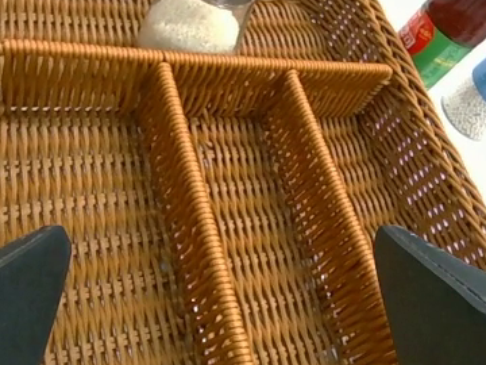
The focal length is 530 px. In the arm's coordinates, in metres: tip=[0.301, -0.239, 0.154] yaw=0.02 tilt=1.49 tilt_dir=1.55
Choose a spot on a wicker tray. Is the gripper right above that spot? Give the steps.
Wicker tray: at (220, 361)
Going straight down, the gripper lands at: (111, 359)
Offset right in the picture: about 0.044 m
Offset up in the picture: about -0.003 m
Picture right, in the arm's axes = (cos(yaw), sin(yaw)) = (cos(0.02), sin(0.02)) = (1.000, 0.020)
Picture up, in the arm's axes = (-sin(yaw), cos(yaw)) = (-0.020, 1.000)
Move = offset right * picture right + offset up * picture up = 0.044 * (1.000, 0.020) + (-0.003) * (-0.020, 1.000) = (0.044, -0.002) m
New position = tip + move = (0.301, -0.239) + (0.044, -0.002) = (0.345, -0.241) m
Distance to move = sqrt(0.044^2 + (-0.002)^2) = 0.044 m
Lined up (within 0.02 m)? 0.044 >= 0.02, so no
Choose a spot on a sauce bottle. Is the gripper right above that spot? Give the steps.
Sauce bottle: at (463, 10)
Going straight down, the gripper lands at: (111, 359)
Offset right in the picture: about 0.190 m
Offset up in the picture: about 0.230 m
Picture right, in the arm's axes = (cos(yaw), sin(yaw)) = (cos(0.02), sin(0.02)) = (1.000, 0.020)
Picture up, in the arm's axes = (-sin(yaw), cos(yaw)) = (-0.020, 1.000)
Move = offset right * picture right + offset up * picture up = 0.190 * (1.000, 0.020) + 0.230 * (-0.020, 1.000) = (0.185, 0.234) m
New position = tip + move = (0.301, -0.239) + (0.185, 0.234) = (0.486, -0.005) m
Distance to move = sqrt(0.185^2 + 0.234^2) = 0.298 m
Lined up (within 0.02 m)? 0.298 >= 0.02, so no
